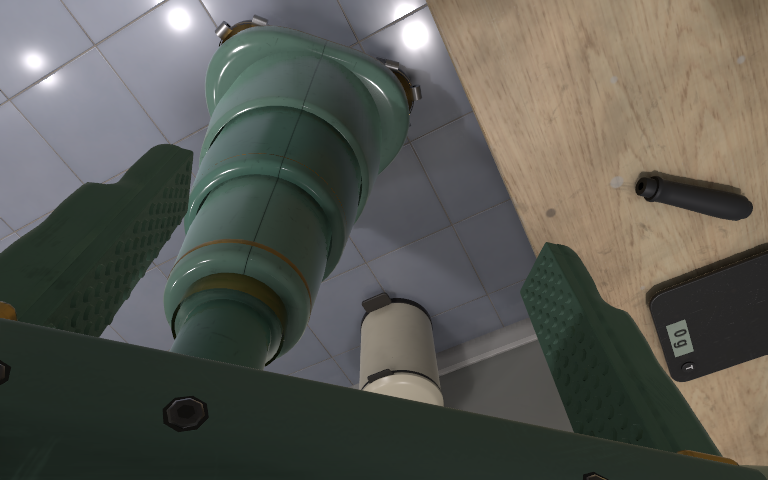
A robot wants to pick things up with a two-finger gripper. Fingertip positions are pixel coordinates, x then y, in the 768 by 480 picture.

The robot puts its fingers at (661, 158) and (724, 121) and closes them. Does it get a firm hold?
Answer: No

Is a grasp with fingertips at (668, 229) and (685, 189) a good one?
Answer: No

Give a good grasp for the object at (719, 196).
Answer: [[679, 213], [701, 174]]

